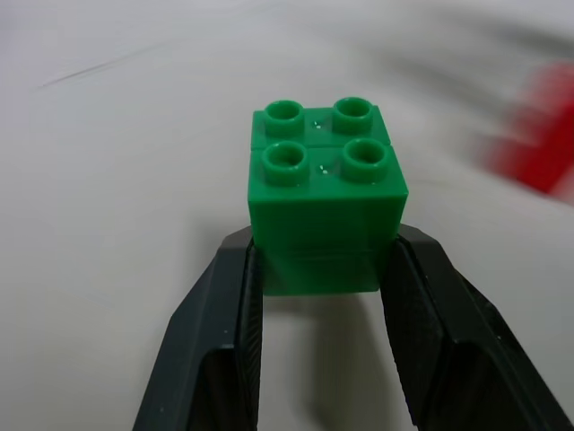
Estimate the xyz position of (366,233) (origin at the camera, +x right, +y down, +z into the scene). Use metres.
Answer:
(0.018, 0.004, 0.080)

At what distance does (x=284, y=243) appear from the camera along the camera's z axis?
82 mm

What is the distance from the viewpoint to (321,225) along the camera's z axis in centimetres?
7.9

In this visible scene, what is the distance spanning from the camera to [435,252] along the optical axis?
0.074m

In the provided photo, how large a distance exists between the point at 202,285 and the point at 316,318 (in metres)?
0.040

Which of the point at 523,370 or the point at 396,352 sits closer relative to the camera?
the point at 523,370

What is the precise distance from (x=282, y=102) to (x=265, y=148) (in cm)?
1.6

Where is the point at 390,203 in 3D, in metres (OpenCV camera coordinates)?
(0.022, -0.003, 0.074)

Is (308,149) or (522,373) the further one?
(308,149)

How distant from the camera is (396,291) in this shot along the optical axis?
80mm

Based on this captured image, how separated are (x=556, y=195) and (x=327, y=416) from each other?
4.97 inches

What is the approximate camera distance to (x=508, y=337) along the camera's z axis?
6.1cm

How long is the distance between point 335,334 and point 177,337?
0.156 ft

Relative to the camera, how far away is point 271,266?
8.8cm

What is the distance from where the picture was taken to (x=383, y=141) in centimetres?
8.5

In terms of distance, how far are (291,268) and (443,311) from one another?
1.49 inches

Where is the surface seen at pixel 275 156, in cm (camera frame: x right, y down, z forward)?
(-0.3, -1.4, 8.1)

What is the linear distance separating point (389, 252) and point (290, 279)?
2.6 centimetres

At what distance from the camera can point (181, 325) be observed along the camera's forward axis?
0.212 ft

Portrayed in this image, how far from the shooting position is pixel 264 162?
77mm

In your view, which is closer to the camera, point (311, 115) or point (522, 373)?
point (522, 373)
